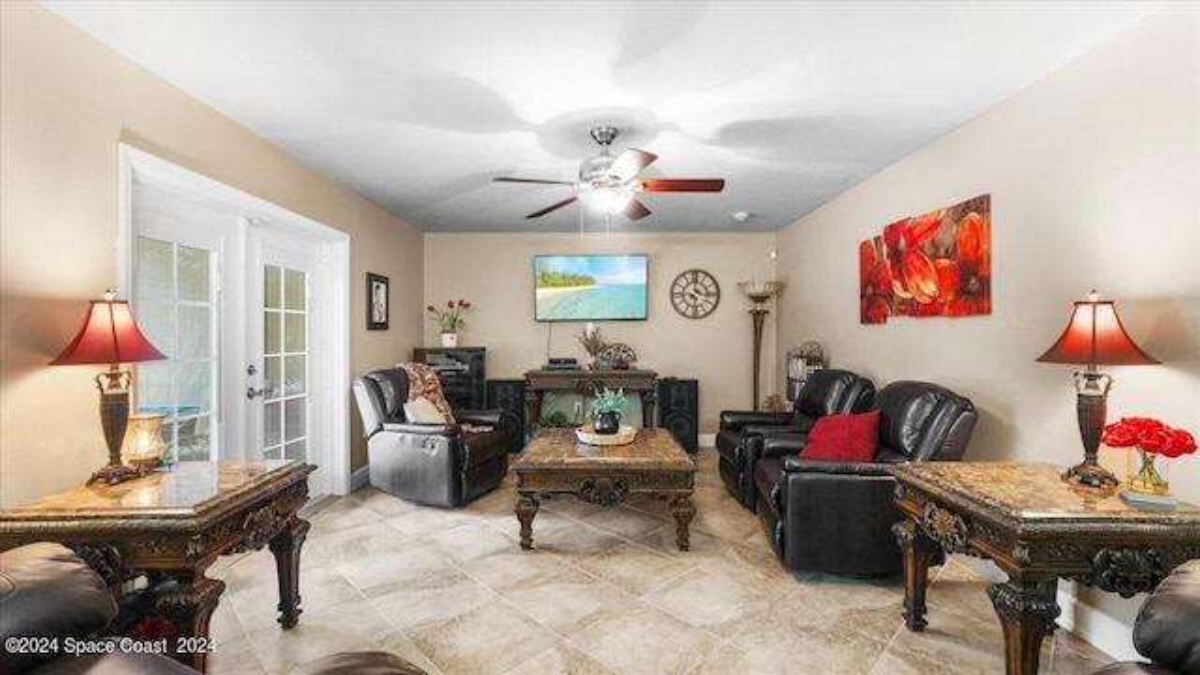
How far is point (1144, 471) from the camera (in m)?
1.65
